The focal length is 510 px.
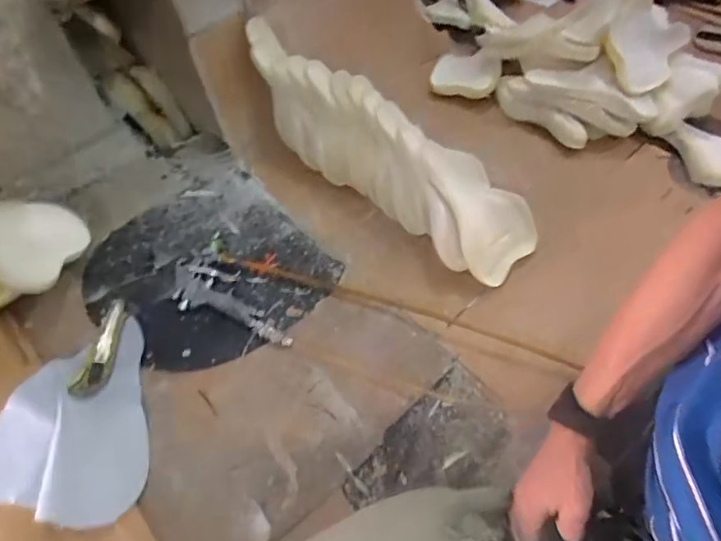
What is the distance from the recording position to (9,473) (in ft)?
2.142

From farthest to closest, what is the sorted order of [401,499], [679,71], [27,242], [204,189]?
[679,71], [204,189], [27,242], [401,499]

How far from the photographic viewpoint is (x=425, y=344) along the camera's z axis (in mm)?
772

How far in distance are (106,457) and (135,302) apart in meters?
0.223

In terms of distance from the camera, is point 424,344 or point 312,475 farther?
point 424,344

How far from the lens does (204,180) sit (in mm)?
963

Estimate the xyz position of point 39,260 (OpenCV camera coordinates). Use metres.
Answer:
(-0.481, -0.015, 0.762)

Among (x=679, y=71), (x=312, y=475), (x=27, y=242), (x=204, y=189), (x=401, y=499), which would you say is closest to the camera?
(x=401, y=499)

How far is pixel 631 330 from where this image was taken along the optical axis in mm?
480

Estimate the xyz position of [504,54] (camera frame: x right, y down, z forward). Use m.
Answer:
(0.309, -0.462, 1.090)

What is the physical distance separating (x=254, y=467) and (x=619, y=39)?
98.3 centimetres

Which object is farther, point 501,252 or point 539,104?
point 539,104

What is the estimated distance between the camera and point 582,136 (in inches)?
38.86

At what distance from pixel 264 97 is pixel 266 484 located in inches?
29.22

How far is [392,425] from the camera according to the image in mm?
705

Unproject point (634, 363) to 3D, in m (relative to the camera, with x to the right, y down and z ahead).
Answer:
(0.257, 0.087, 0.478)

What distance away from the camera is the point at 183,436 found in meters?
0.697

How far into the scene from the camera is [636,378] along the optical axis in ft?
1.595

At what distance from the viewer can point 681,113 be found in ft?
3.251

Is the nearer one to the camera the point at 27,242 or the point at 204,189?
the point at 27,242

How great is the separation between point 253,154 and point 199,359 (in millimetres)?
431

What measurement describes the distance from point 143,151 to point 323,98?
1.301 feet

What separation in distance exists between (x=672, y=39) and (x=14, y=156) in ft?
4.270
